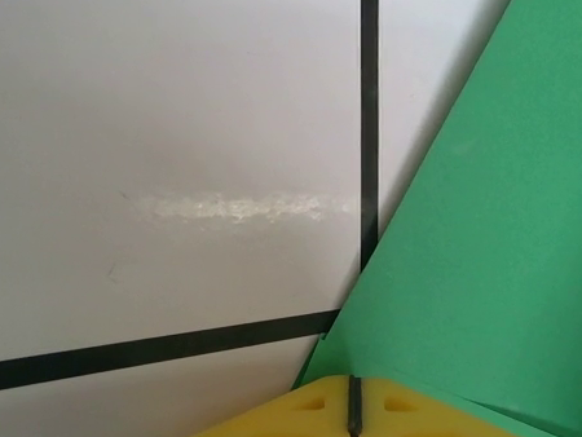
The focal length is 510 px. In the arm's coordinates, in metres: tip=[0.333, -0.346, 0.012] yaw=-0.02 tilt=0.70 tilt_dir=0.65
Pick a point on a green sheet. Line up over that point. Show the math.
Green sheet: pixel (501, 294)
Where the gripper would land: (345, 396)
Offset right in the image ≈ 0.041 m
Offset up in the image ≈ 0.016 m
Image right, in the arm's axes = (cos(yaw), sin(yaw)) = (cos(-0.02), sin(-0.02)) = (1.000, -0.020)
Image up, in the arm's axes = (-sin(yaw), cos(yaw)) = (0.020, 1.000)
Move = offset right * image right + offset up * image up = 0.041 * (1.000, -0.020) + 0.016 * (0.020, 1.000) = (0.041, 0.015) m
Target = tip + move = (0.333, -0.346) + (0.041, 0.015) = (0.374, -0.331) m
Length of the move = sqrt(0.041^2 + 0.015^2) = 0.044 m
Lined up already (within 0.02 m)? 0.044 >= 0.02, so no
